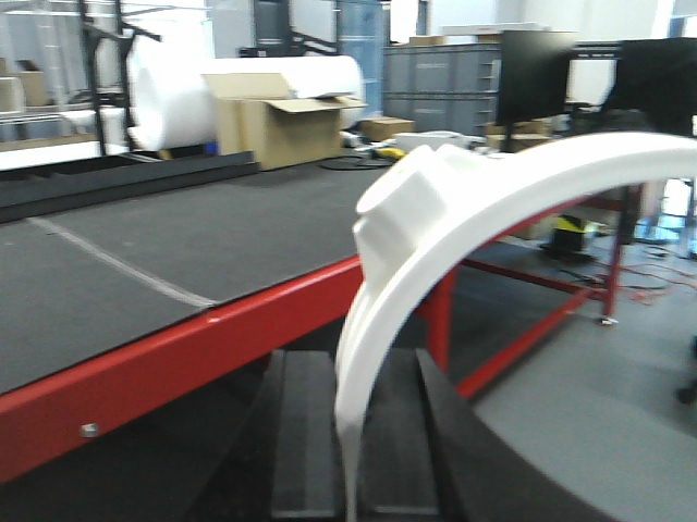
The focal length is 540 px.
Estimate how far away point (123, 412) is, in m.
0.728
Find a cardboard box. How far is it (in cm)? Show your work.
Pixel: (383, 127)
Opposite edges: (361, 128), (413, 128)
Size in pixels = 413 - 361 = 52 px
Actual size ≈ 22.4 cm
Depth = focal length * actual size / size in pixels = 540 * 22.4 / 52 = 232.6 cm
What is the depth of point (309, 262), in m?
1.087
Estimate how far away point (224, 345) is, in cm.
85.0
